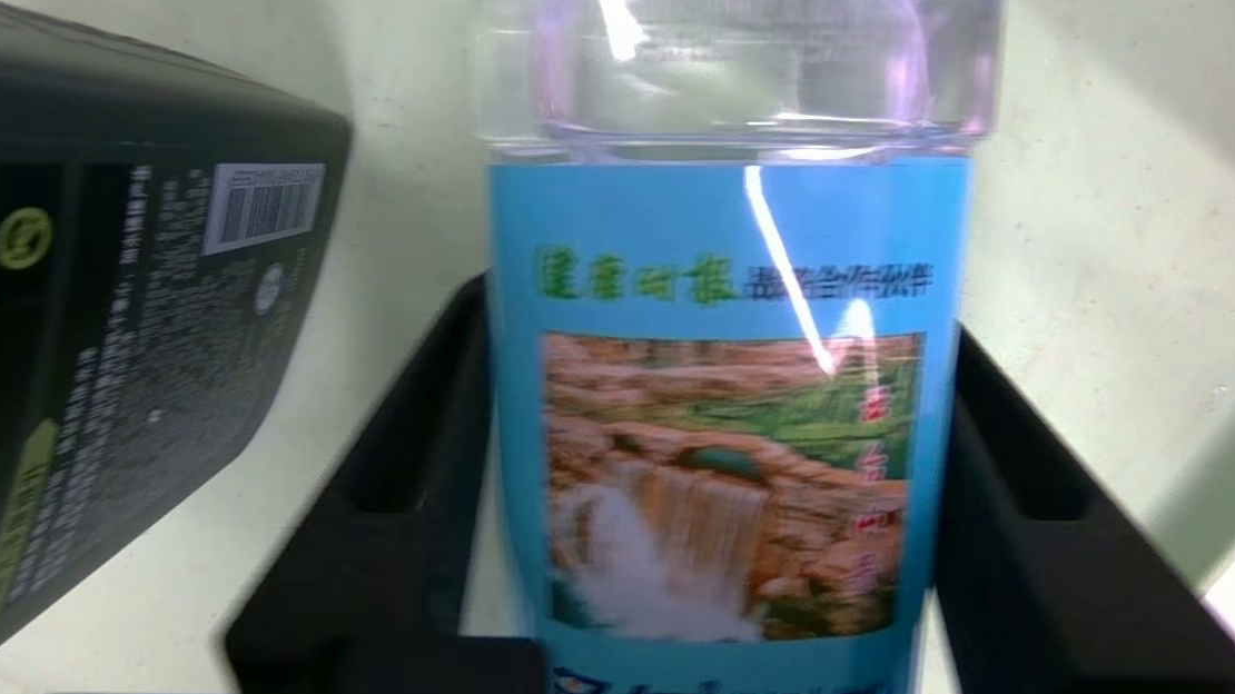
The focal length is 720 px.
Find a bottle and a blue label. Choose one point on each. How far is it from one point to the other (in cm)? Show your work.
Bottle: pixel (792, 181), depth ≈ 7.0 cm
Blue label: pixel (729, 295), depth ≈ 7.2 cm
Gap in the image plane ≈ 1.2 cm
Depth gap = 7.2 - 7.0 = 0.2 cm
Distance = √(gap in the image plane² + depth gap²) = √(1.2² + 0.2²) = 1.2 cm
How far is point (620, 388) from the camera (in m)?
0.075
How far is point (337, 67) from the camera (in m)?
0.123
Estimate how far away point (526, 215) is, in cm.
7.6
